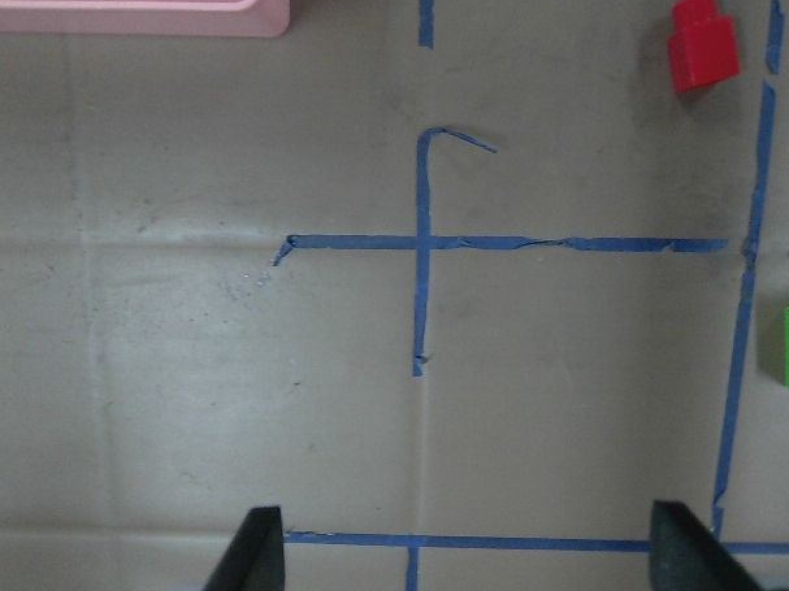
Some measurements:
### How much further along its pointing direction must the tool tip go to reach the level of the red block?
roughly 24.4 cm

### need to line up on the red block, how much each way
16.7 cm to the right, 19.5 cm up

